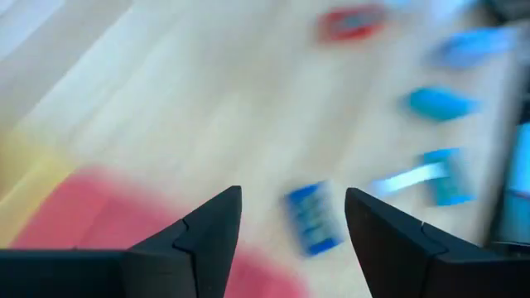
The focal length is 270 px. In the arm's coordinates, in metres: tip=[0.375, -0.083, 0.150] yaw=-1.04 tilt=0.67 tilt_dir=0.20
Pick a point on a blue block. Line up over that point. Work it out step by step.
Blue block: at (308, 207)
Where the gripper would land: (239, 215)
Offset right in the picture ~ 0.070 m
Offset up in the picture ~ 0.008 m
Picture right, in the arm's axes = (cos(yaw), sin(yaw)) = (cos(-1.04), sin(-1.04)) = (0.506, -0.862)
Picture up, in the arm's axes = (-sin(yaw), cos(yaw)) = (0.862, 0.506)
Move = offset right * picture right + offset up * picture up = 0.070 * (0.506, -0.862) + 0.008 * (0.862, 0.506) = (0.042, -0.056) m
Target = tip + move = (0.375, -0.083) + (0.042, -0.056) = (0.417, -0.139) m
Distance to move = sqrt(0.042**2 + (-0.056)**2) = 0.070 m
Lined up to begin with (within 0.02 m)? 0.070 >= 0.02, so no
